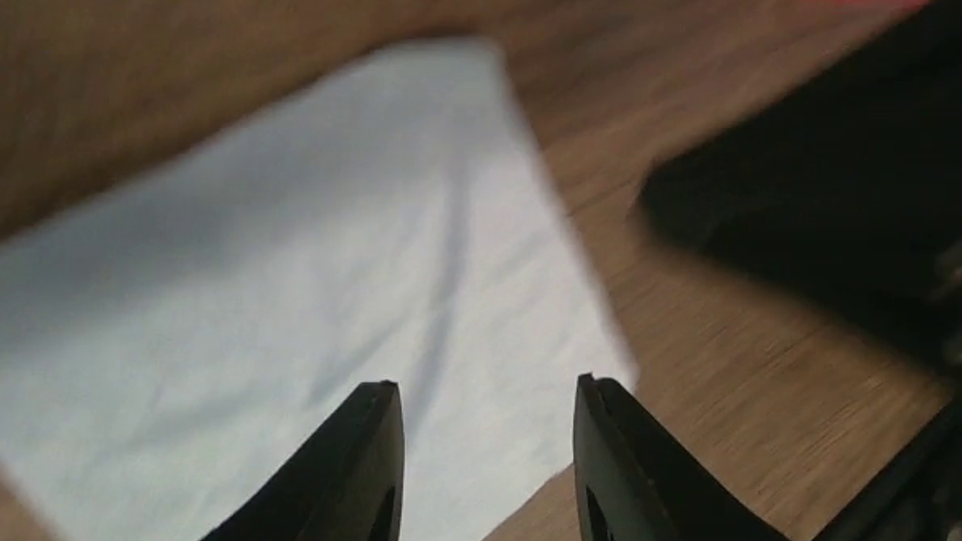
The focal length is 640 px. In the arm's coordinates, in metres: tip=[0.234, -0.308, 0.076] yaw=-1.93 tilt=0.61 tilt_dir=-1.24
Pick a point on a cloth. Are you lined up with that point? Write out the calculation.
Cloth: at (161, 340)
Going straight down, the gripper lands at: (351, 310)
Offset right in the picture ~ -0.043 m
Offset up in the picture ~ -0.001 m
Picture right, in the arm's axes = (cos(yaw), sin(yaw)) = (cos(-1.93), sin(-1.93)) = (-0.352, -0.936)
Picture up, in the arm's axes = (-sin(yaw), cos(yaw)) = (0.936, -0.352)
Move = offset right * picture right + offset up * picture up = -0.043 * (-0.352, -0.936) + (-0.001) * (0.936, -0.352) = (0.014, 0.041) m
Goal = tip + move = (0.234, -0.308) + (0.014, 0.041) = (0.248, -0.267) m
Length of the move = sqrt(0.014**2 + 0.041**2) = 0.043 m
Lined up (within 0.02 m)? 0.043 >= 0.02, so no
